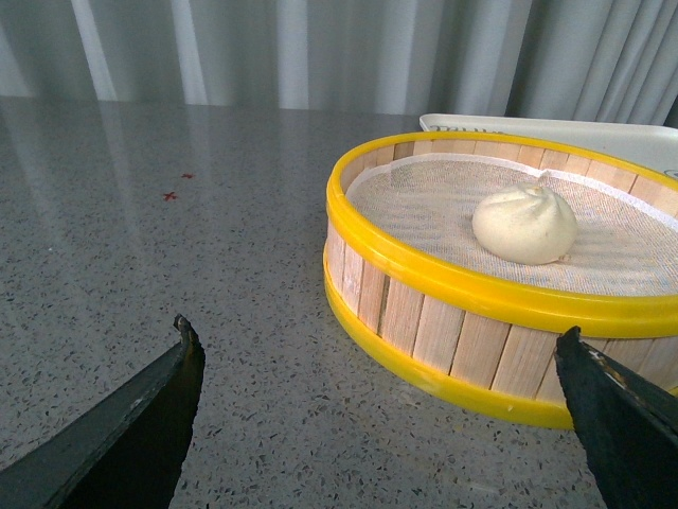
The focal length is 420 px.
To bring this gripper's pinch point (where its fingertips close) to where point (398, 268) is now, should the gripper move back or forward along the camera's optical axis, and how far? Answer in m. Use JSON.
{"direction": "forward", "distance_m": 0.078}

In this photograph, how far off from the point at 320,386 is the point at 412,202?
0.539 ft

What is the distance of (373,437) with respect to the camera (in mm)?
178

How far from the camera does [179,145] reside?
1.628ft

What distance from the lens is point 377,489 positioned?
6.24 inches

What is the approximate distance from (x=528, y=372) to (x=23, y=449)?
0.668 ft

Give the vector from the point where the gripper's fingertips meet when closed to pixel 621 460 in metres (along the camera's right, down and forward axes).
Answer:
(0.045, 0.017, -0.022)

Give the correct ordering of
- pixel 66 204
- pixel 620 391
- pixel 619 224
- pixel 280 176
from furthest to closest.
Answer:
1. pixel 280 176
2. pixel 66 204
3. pixel 619 224
4. pixel 620 391

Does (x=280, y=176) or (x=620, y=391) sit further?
(x=280, y=176)

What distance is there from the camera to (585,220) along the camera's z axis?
0.301 m

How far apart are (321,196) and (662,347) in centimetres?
28.1

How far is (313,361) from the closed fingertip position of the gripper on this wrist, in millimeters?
118

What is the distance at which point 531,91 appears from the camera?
0.681 m

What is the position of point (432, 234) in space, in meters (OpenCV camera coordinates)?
(0.061, -0.017, 0.273)

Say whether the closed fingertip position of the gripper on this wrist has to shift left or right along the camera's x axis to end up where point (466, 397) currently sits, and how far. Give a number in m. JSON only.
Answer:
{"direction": "right", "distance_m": 0.048}

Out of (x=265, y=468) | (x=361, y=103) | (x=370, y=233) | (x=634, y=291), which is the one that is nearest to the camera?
(x=265, y=468)

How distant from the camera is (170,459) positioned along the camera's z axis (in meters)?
0.084

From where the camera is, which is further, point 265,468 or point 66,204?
point 66,204

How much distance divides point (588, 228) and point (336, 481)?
0.242m

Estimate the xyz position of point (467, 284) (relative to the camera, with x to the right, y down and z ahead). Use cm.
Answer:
(5.0, 0.9, 16.4)

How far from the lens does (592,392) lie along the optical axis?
0.087 meters

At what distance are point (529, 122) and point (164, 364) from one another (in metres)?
0.682

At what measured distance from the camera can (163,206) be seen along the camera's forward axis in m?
0.355

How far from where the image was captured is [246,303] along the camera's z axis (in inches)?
9.81

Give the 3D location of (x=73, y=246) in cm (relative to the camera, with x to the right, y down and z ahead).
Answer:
(-18.6, -1.0, 29.4)

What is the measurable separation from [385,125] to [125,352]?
0.516 meters

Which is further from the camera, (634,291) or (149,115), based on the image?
(149,115)
